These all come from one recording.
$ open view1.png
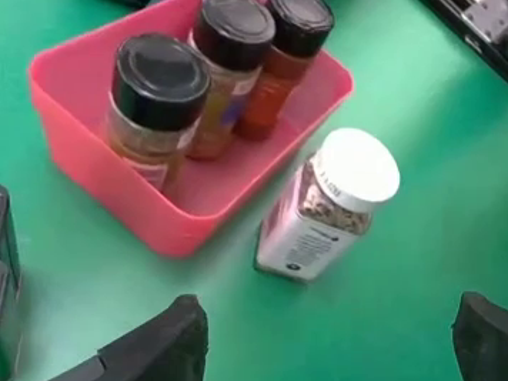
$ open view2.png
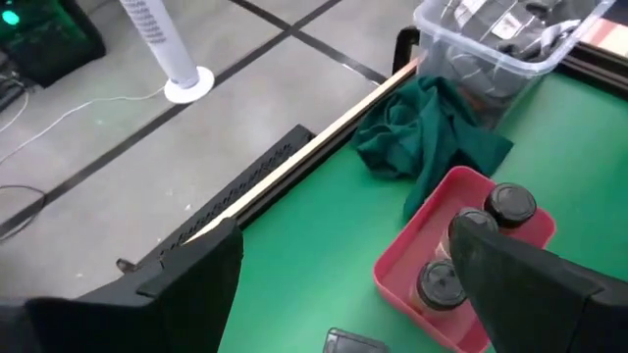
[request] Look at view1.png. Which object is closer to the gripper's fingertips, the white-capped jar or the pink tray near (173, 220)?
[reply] The white-capped jar.
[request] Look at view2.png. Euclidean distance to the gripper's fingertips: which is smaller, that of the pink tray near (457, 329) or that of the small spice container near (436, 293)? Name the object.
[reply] The small spice container.
